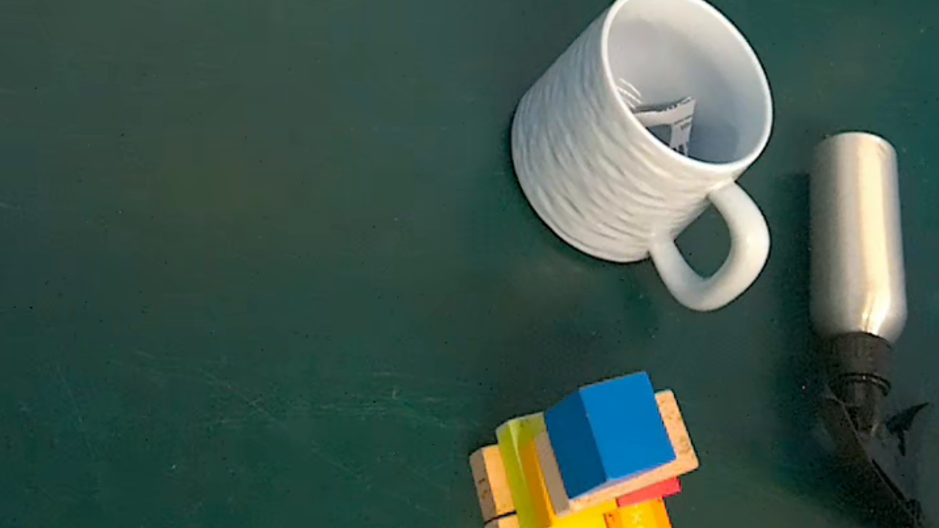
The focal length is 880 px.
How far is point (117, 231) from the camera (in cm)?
34.0
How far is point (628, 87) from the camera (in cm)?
44.8
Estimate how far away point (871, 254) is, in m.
0.448
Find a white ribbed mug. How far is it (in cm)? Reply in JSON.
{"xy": [614, 190], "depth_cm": 39.1}
